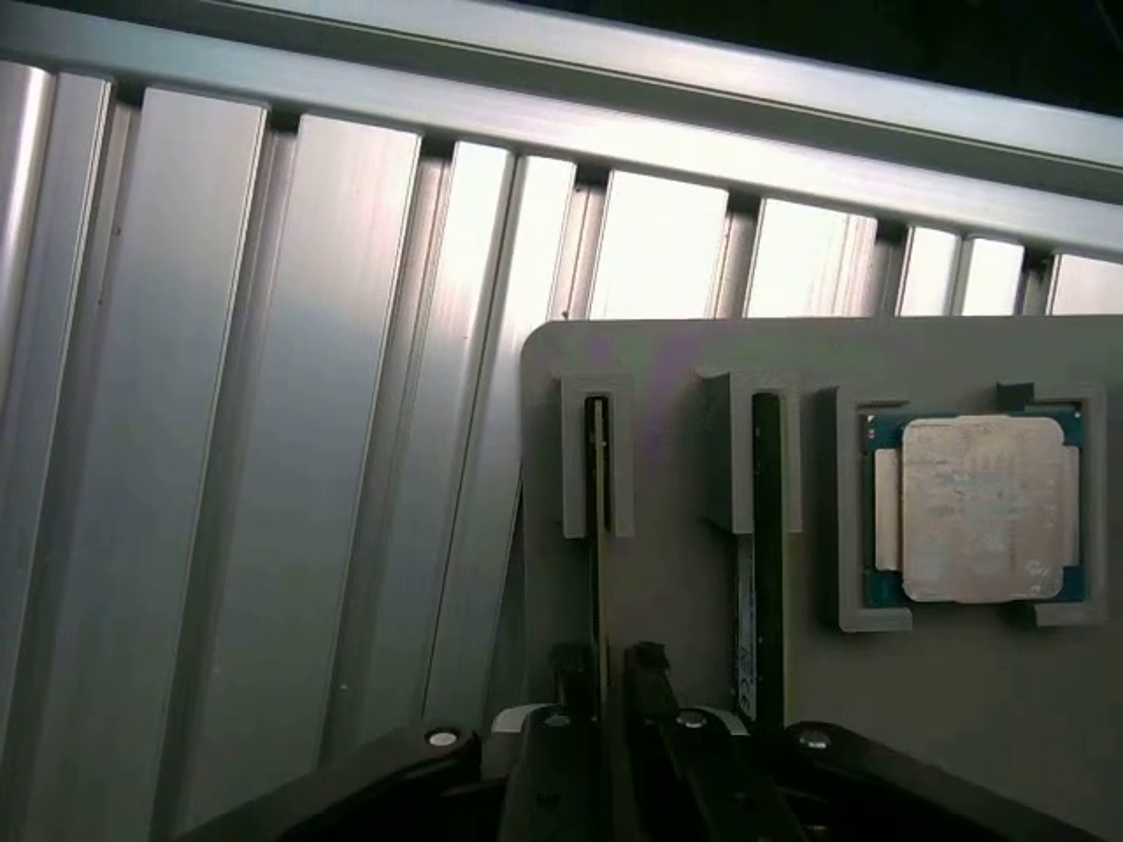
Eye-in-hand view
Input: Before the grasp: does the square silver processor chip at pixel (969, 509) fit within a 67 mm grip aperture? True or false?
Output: true
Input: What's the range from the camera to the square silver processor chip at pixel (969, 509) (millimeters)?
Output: The depth is 158 mm.
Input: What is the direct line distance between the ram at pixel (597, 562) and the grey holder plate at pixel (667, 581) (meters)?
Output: Somewhere around 0.027 m.
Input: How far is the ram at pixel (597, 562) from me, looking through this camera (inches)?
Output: Maybe 6.0 in.
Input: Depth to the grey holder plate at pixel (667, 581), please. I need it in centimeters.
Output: About 17.1 cm.
